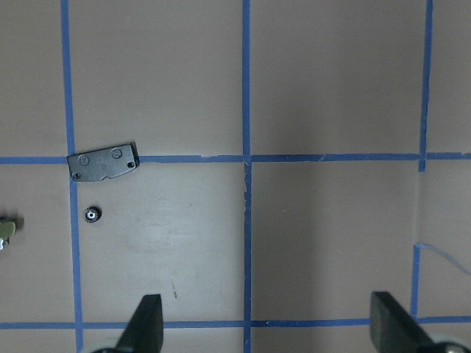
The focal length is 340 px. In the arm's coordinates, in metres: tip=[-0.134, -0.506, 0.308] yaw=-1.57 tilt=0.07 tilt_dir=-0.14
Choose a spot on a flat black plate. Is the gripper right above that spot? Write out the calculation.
Flat black plate: pixel (104, 161)
Going straight down, the gripper lands at: (246, 208)
Error right in the image ≈ -0.190 m
Error up in the image ≈ 0.069 m
Image right, in the arm's axes = (cos(yaw), sin(yaw)) = (cos(-1.57), sin(-1.57)) = (0.001, -1.000)
Image up, in the arm's axes = (-sin(yaw), cos(yaw)) = (1.000, 0.001)
Move = error right * image right + error up * image up = -0.190 * (0.001, -1.000) + 0.069 * (1.000, 0.001) = (0.069, 0.190) m
Target = tip + move = (-0.134, -0.506) + (0.069, 0.190) = (-0.065, -0.316) m
Length of the move = sqrt(0.069^2 + 0.190^2) = 0.202 m
Lined up (within 0.02 m)? 0.202 >= 0.02, so no
